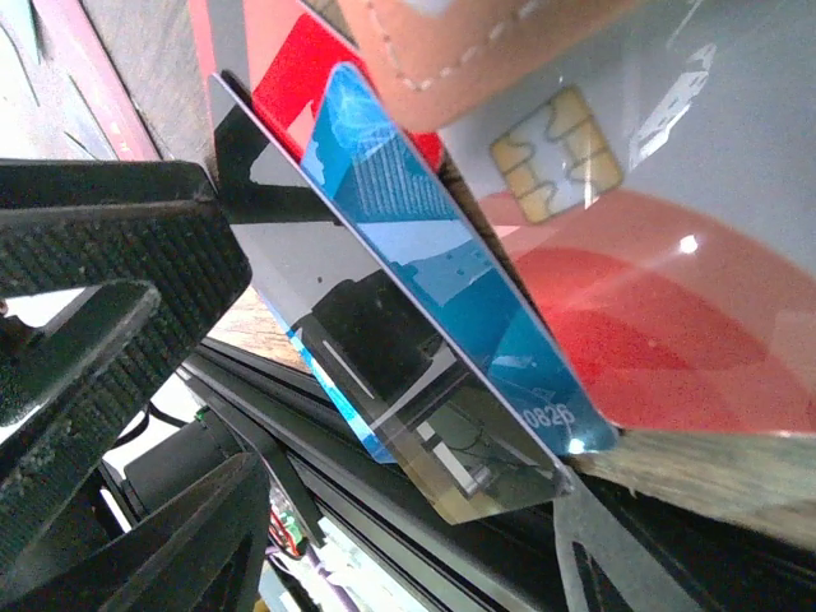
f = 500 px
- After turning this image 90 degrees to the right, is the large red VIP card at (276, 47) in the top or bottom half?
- Top
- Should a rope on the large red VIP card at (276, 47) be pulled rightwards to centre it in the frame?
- Yes
